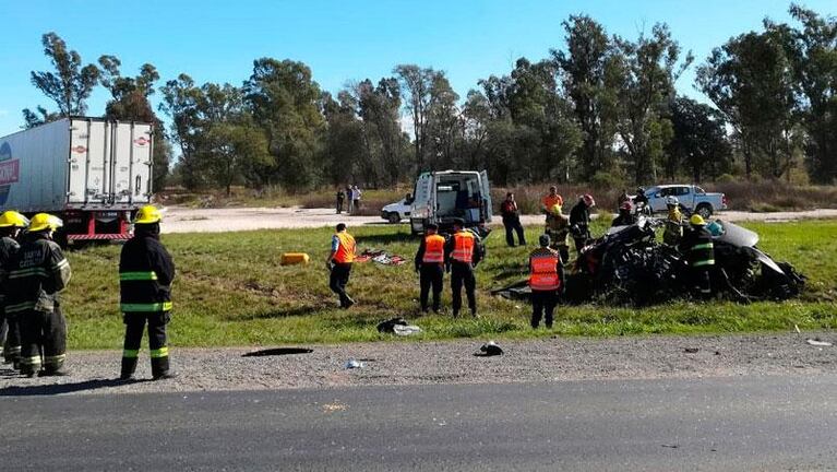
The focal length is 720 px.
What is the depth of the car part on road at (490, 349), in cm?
905.5
